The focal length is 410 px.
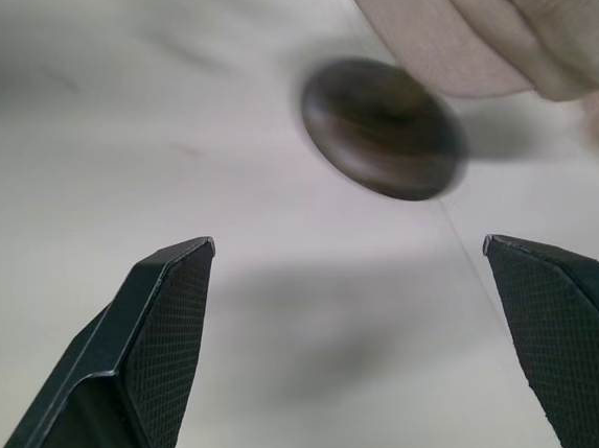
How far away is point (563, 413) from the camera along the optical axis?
75 millimetres

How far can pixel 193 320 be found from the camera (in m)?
0.086

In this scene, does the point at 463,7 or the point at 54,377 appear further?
the point at 463,7

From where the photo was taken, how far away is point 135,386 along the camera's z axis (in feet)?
0.198

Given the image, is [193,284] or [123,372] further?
[193,284]

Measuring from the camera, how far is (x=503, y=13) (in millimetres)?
196

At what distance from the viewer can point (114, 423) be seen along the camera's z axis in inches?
2.34

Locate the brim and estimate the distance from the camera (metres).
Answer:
(483,29), 0.206 metres

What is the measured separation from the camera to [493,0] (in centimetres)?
19.4

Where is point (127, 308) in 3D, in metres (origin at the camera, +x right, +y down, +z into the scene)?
(-0.028, 0.014, 0.065)

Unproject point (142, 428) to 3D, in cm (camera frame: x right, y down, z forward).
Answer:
(-2.4, 3.2, 6.3)

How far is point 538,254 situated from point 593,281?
1.3 cm

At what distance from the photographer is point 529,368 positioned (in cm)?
8.6

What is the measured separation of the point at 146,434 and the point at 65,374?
1.7 cm

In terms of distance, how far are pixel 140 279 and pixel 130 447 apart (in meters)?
0.027

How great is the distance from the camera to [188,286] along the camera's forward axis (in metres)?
0.082

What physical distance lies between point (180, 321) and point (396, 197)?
0.259 meters

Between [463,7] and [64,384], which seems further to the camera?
[463,7]
